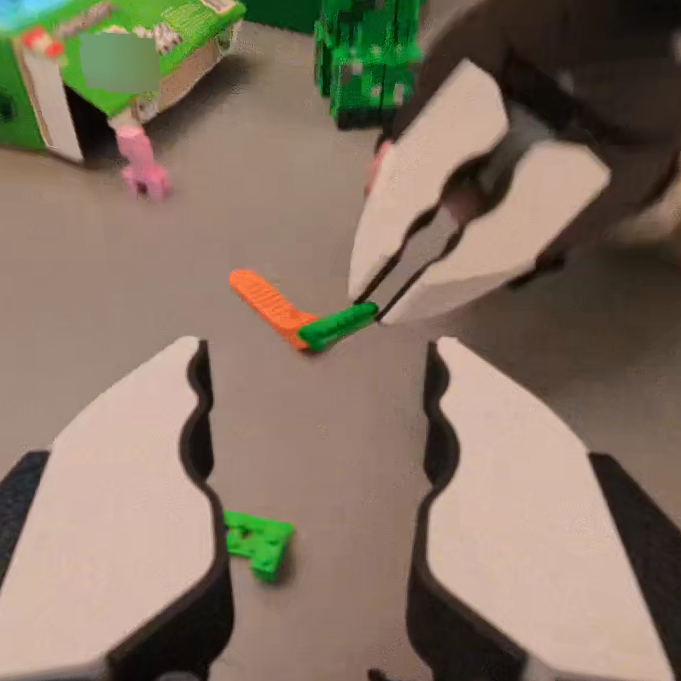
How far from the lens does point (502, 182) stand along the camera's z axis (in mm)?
206

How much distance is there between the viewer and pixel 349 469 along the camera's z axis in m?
0.232

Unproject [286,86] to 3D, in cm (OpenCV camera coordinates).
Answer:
(-5.0, -22.3, 51.8)

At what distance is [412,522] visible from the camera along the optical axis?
8.52 inches

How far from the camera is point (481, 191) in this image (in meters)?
0.220

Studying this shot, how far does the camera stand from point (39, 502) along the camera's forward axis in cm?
7.8

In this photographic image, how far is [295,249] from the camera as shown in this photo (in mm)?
343

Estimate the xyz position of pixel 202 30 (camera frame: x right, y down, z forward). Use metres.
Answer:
(-0.112, -0.245, 0.468)

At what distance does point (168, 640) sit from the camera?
0.064 m

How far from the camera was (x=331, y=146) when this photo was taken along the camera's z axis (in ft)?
1.442

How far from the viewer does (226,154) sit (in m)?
0.423
